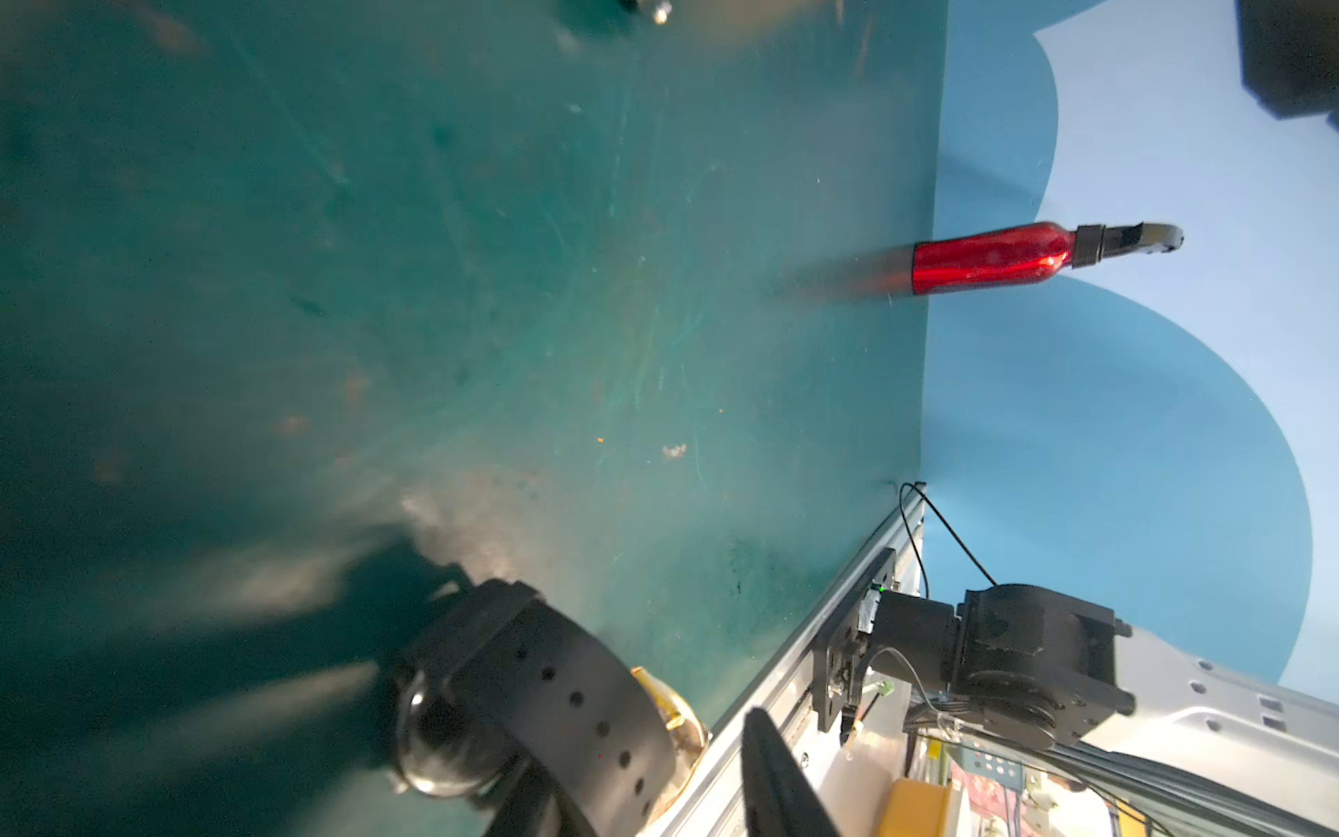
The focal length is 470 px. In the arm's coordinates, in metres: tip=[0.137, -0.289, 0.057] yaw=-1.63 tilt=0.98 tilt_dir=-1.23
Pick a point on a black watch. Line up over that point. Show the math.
Black watch: at (563, 694)
Where the gripper would land: (663, 702)
Error right in the image ≈ -0.019 m
Error up in the image ≈ 0.009 m
Image right, in the arm's axes = (cos(yaw), sin(yaw)) = (cos(-1.63), sin(-1.63)) = (-0.059, -0.998)
Image up, in the arm's axes = (-sin(yaw), cos(yaw)) = (0.998, -0.059)
Move = error right * image right + error up * image up = -0.019 * (-0.059, -0.998) + 0.009 * (0.998, -0.059) = (0.010, 0.018) m
Target = tip + move = (0.137, -0.289) + (0.010, 0.018) = (0.147, -0.271) m
Length of the move = sqrt(0.010^2 + 0.018^2) = 0.021 m
Lined up already (within 0.02 m)? 0.021 >= 0.02, so no
